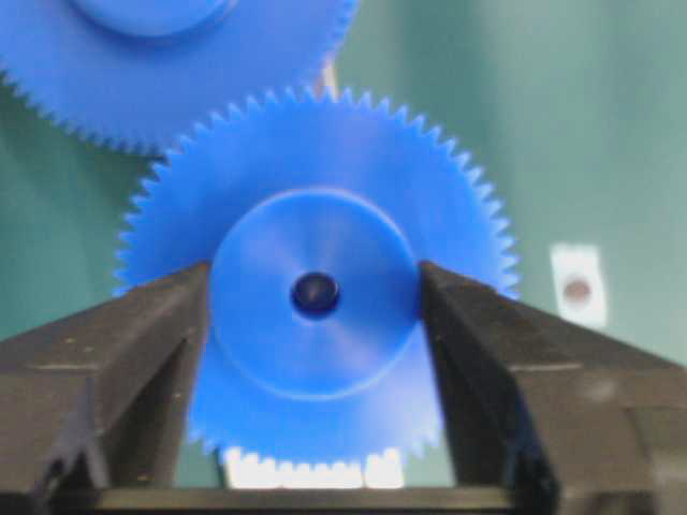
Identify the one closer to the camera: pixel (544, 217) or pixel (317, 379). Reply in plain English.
Pixel (317, 379) sits closer.
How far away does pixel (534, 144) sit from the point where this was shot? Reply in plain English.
About 9.2 in.
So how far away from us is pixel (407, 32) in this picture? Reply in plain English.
It's about 9.1 in away.
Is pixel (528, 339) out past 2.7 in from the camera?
Yes.
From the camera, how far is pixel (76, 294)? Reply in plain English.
That's 9.1 in.
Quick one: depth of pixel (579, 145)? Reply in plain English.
Roughly 9.1 in from the viewpoint.
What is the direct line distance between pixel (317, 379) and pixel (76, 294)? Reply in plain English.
About 4.5 in apart.
